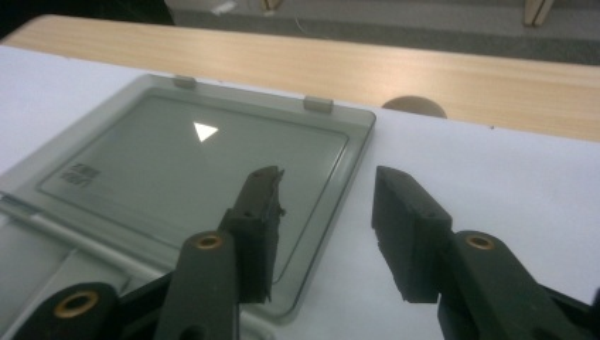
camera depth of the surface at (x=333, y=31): 145.3 centimeters
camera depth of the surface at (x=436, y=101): 23.7 centimeters
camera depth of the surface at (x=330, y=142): 20.0 centimeters
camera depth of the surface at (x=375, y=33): 140.1 centimeters
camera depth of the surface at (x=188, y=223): 18.2 centimeters
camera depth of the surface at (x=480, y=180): 17.0 centimeters
